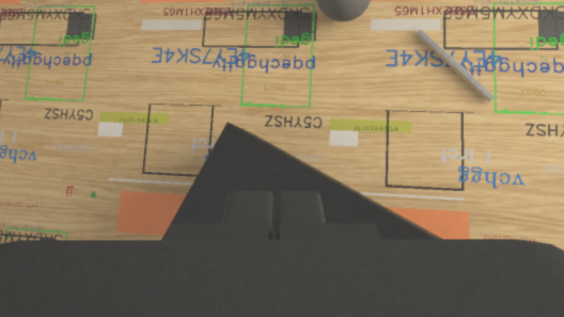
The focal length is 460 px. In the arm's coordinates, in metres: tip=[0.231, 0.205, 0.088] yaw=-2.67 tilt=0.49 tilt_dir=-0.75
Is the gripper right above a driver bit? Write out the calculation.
Driver bit: pixel (455, 65)
Spot straight below the gripper: (319, 192)
Error right in the picture ~ 0.097 m
Error up in the picture ~ 0.093 m
Picture right, in the arm's axes = (cos(yaw), sin(yaw)) = (cos(-2.67), sin(-2.67)) = (-0.891, -0.454)
Picture up, in the arm's axes = (-sin(yaw), cos(yaw)) = (0.454, -0.891)
Move = error right * picture right + error up * picture up = 0.097 * (-0.891, -0.454) + 0.093 * (0.454, -0.891) = (-0.044, -0.127) m
Goal = tip + move = (0.231, 0.205) + (-0.044, -0.127) = (0.187, 0.078) m
Distance to move = sqrt((-0.044)**2 + (-0.127)**2) = 0.134 m
Lined up (within 0.02 m)? 0.134 >= 0.02, so no
